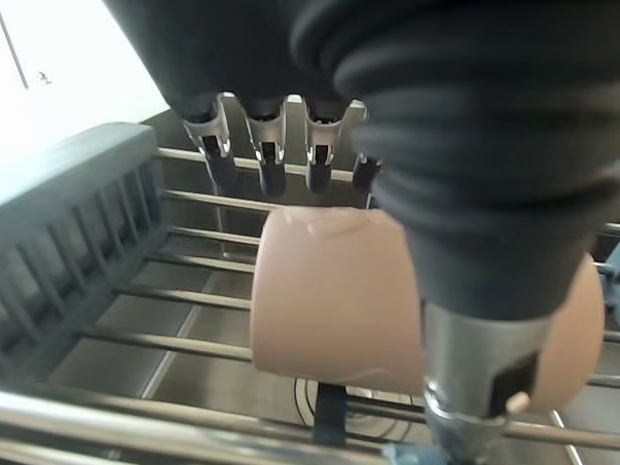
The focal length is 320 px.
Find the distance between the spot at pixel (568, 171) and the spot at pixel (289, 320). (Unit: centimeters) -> 8.7
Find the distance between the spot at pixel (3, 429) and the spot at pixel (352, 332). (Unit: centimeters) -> 10.1
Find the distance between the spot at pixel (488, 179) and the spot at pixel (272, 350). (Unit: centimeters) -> 8.9
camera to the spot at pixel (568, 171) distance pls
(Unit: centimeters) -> 4.6
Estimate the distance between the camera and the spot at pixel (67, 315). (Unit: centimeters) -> 16.7
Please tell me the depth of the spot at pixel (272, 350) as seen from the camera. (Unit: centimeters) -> 11.1
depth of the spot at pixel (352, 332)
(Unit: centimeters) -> 10.8
